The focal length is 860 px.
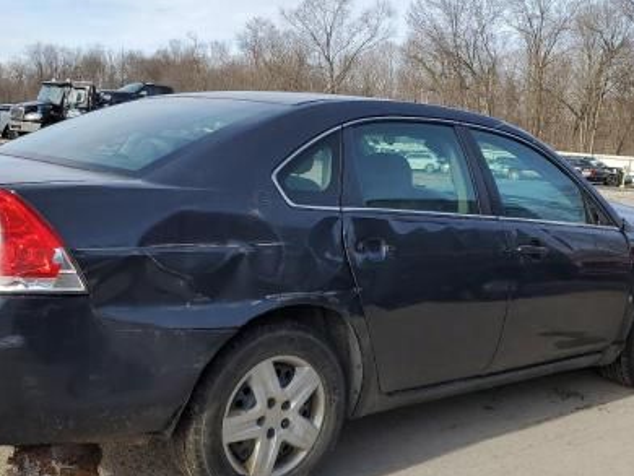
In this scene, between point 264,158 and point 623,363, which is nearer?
point 264,158

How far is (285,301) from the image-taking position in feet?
10.7

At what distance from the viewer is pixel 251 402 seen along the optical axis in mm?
3284

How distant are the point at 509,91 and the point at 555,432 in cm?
6609

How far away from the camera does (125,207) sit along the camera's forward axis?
9.59ft

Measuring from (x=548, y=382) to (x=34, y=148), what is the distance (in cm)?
345

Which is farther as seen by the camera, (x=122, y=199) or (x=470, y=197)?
(x=470, y=197)

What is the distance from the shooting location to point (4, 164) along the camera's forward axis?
3270mm

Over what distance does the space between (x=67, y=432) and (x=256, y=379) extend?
0.75 m

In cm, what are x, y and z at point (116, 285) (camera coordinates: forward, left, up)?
(285, 67, -16)

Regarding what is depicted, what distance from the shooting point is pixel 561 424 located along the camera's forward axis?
467 cm

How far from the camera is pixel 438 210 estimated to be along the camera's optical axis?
3969mm

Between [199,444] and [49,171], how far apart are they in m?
1.15

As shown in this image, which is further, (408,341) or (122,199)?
(408,341)

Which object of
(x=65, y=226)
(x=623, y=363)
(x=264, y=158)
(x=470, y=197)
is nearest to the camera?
(x=65, y=226)

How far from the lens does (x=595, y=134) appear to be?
2689 inches

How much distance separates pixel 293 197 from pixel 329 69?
65.5 m

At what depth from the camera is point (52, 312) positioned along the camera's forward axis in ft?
8.92

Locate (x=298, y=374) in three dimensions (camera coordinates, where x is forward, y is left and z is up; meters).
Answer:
(3.39, 0.07, -0.54)

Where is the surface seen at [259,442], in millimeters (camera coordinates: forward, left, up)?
(3306, 226, -801)

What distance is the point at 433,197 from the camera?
3.99 meters

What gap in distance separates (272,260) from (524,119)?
6790 cm

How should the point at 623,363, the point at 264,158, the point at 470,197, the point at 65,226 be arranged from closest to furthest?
the point at 65,226
the point at 264,158
the point at 470,197
the point at 623,363
